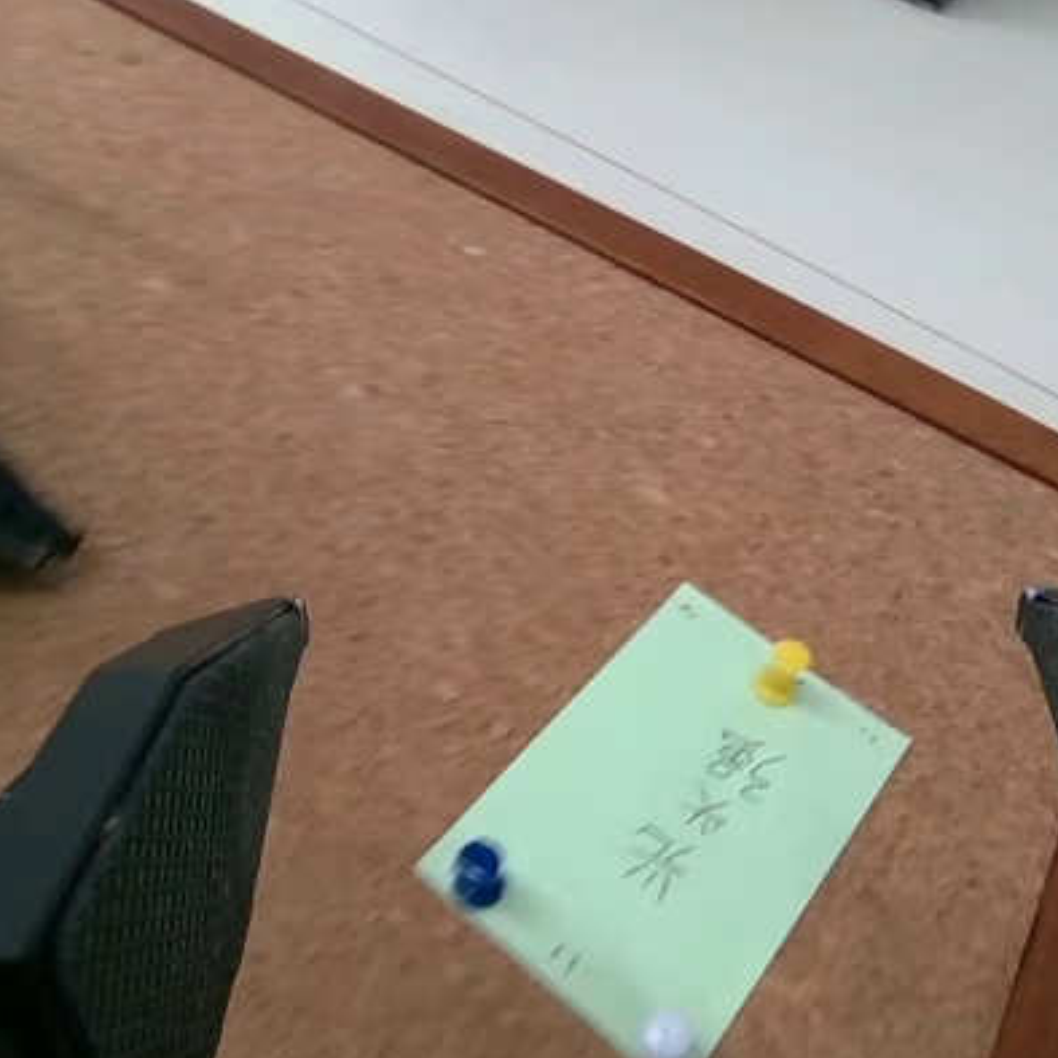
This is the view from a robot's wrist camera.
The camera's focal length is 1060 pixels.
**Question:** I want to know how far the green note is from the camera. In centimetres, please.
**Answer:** 17.2 cm

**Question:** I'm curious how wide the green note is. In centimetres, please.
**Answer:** 5.0 cm

